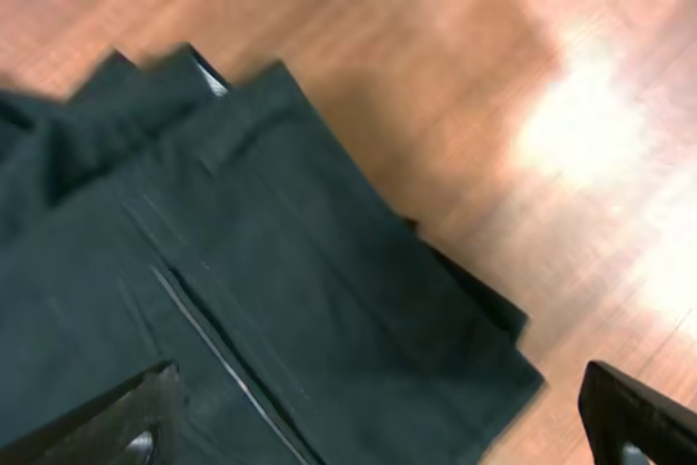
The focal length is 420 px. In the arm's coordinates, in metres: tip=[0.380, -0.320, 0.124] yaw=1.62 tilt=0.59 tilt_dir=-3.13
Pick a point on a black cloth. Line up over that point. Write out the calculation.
Black cloth: pixel (169, 198)
Going straight down, the gripper lands at: (379, 331)
Offset right in the picture: about -0.112 m
Offset up in the picture: about 0.069 m
Picture right, in the arm's axes = (cos(yaw), sin(yaw)) = (cos(1.62), sin(1.62)) = (-0.049, 0.999)
Picture up, in the arm's axes = (-sin(yaw), cos(yaw)) = (-0.999, -0.049)
Move = offset right * picture right + offset up * picture up = -0.112 * (-0.049, 0.999) + 0.069 * (-0.999, -0.049) = (-0.063, -0.115) m
Target = tip + move = (0.380, -0.320) + (-0.063, -0.115) = (0.317, -0.435) m
Distance to move = sqrt((-0.063)^2 + (-0.115)^2) = 0.131 m
Already lined up (within 0.02 m)? 0.131 >= 0.02, so no
